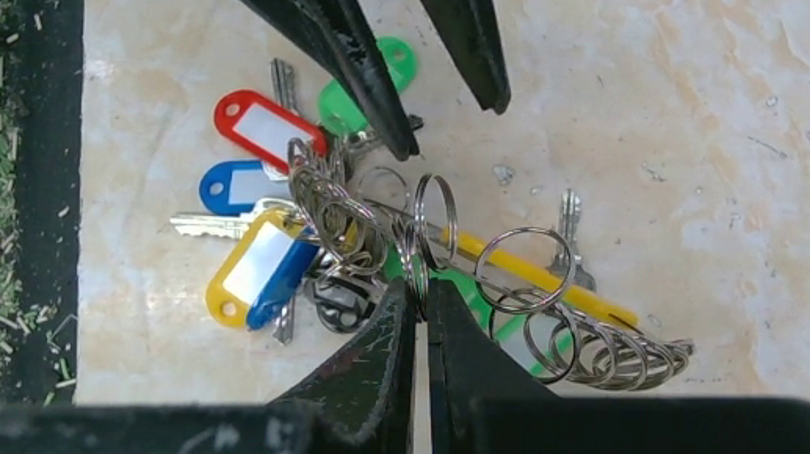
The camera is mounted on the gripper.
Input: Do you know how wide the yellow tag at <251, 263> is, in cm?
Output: Around 1.6 cm across.
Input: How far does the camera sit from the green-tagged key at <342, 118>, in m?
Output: I'd estimate 0.242 m.
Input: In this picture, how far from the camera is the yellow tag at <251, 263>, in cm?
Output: Depth: 21.6 cm.
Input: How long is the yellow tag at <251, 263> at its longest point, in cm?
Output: That's around 4.5 cm.
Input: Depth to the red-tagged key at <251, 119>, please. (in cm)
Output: That's 24.1 cm.
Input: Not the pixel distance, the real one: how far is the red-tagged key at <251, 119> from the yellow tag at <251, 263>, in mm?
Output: My estimate is 60 mm.
